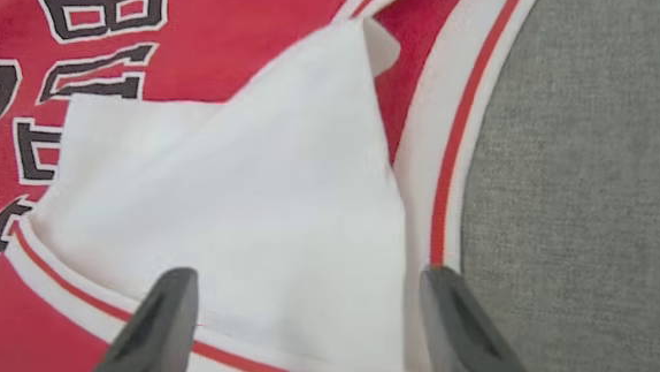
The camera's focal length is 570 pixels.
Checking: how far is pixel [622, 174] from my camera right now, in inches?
About 5.6 inches.
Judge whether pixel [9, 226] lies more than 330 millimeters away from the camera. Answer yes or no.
No
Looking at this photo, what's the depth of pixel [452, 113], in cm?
Pixel [452, 113] sits about 16.2 centimeters away.
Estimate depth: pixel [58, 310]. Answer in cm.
About 17.3 centimeters from the camera.
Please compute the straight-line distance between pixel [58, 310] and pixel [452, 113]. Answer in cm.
About 13.4 centimeters.
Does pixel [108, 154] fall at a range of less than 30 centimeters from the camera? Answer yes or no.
Yes
